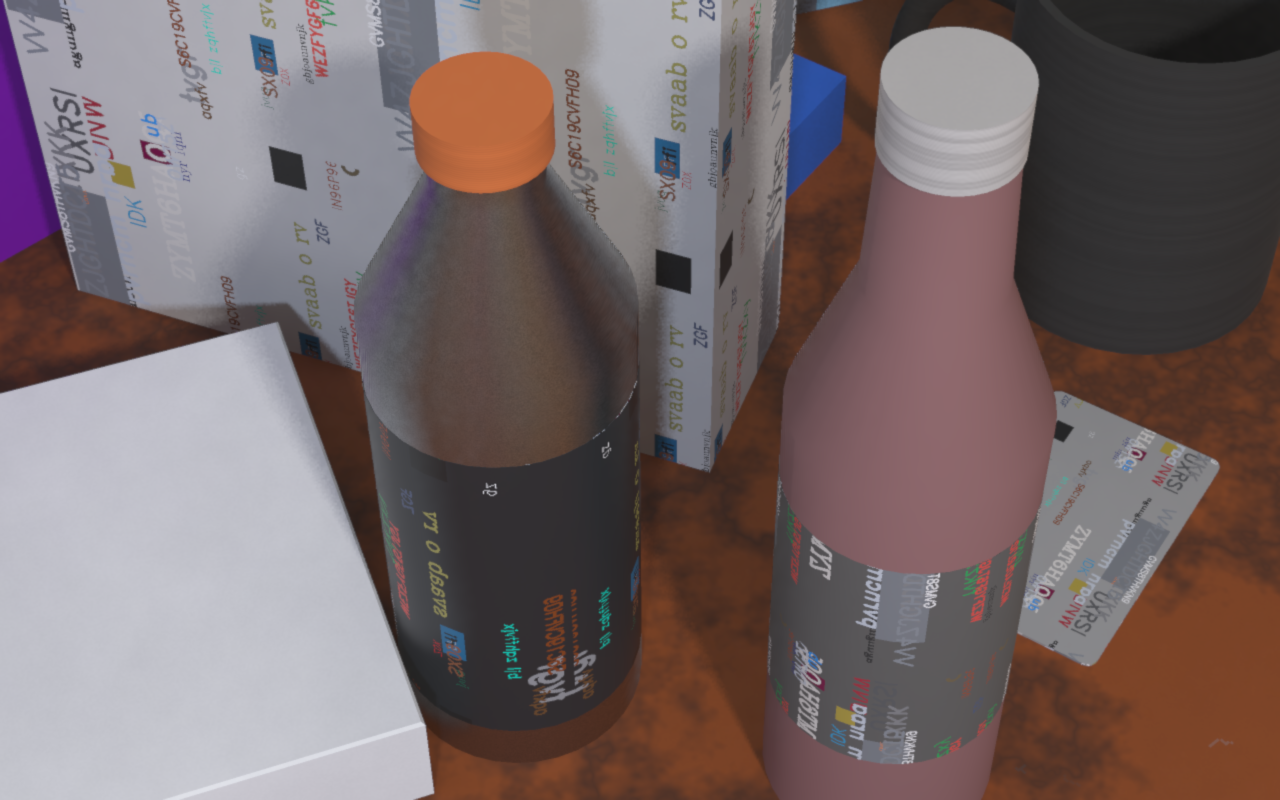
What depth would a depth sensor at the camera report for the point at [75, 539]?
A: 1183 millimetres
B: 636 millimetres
B
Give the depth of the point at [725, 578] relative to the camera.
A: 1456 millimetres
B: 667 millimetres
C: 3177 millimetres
B
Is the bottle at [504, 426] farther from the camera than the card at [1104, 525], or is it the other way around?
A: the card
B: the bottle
A
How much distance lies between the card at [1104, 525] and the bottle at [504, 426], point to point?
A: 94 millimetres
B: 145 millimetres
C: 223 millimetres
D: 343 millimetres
C
